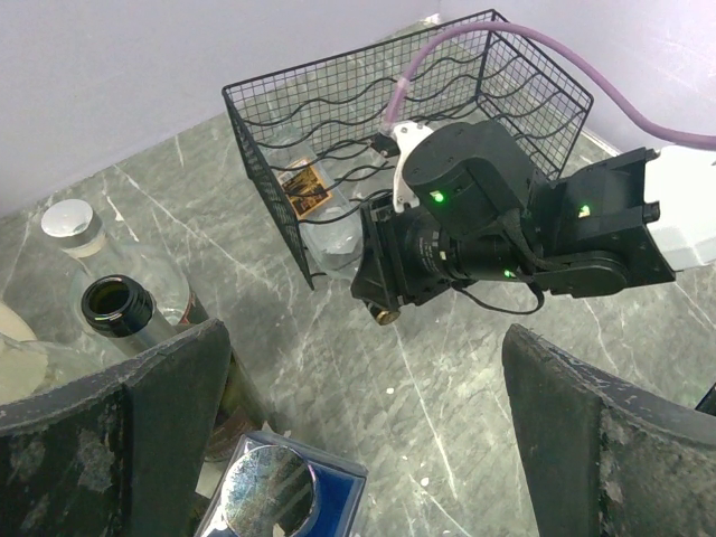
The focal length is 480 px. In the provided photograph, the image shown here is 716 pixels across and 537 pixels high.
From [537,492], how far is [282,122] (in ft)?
2.235

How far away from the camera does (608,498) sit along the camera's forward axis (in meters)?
0.079

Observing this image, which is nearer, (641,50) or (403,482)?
(403,482)

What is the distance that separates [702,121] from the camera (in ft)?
2.017

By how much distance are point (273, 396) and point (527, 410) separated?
1.361ft

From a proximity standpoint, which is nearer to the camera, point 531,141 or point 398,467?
point 398,467

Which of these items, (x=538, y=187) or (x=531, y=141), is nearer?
(x=538, y=187)

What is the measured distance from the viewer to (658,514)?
6.5cm

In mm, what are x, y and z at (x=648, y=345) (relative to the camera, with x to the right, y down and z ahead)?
(330, 87, 526)

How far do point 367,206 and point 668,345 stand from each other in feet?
1.287

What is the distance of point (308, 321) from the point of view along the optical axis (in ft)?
1.796

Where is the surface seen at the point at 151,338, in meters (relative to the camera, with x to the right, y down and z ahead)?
(-0.107, 0.036, 0.256)

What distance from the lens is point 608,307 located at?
1.815 feet

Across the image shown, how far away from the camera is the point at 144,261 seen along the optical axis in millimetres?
418

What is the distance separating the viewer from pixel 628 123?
697 millimetres

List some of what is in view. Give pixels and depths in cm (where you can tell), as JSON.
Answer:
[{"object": "wine rack", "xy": [415, 101]}, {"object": "dark open bottle", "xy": [118, 305], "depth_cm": 24.2}, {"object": "blue boxed bottle", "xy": [271, 492], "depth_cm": 17.2}, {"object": "silver-capped clear bottle", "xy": [68, 219]}]

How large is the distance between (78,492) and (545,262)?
280 millimetres

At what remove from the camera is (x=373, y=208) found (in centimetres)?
40.3
